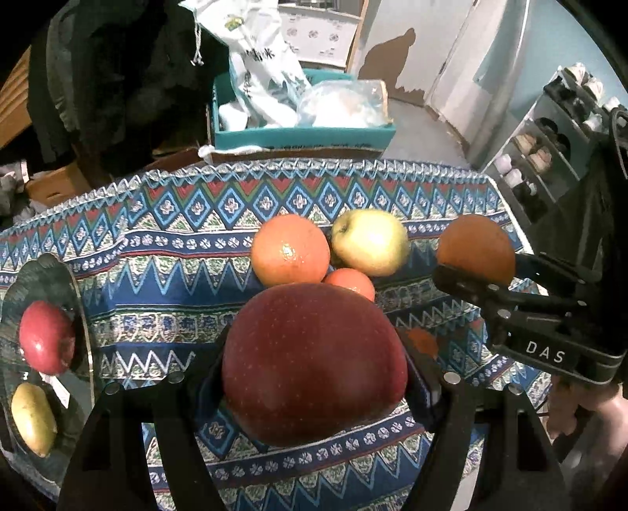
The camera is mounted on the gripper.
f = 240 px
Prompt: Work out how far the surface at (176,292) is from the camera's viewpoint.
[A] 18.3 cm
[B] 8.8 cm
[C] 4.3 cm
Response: A

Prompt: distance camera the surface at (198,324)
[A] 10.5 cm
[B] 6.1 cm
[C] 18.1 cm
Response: C

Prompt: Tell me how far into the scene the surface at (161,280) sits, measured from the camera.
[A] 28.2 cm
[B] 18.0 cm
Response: B

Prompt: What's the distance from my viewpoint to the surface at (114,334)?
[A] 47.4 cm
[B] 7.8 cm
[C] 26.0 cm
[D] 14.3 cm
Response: D

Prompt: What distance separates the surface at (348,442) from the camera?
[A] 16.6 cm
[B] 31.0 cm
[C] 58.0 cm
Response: A

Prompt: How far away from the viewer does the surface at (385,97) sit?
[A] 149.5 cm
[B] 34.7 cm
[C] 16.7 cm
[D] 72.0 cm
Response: B

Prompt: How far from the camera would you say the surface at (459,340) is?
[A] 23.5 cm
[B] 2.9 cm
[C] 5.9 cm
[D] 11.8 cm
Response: A

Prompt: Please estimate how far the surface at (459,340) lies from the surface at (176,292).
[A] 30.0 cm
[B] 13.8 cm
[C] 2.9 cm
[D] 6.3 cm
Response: A

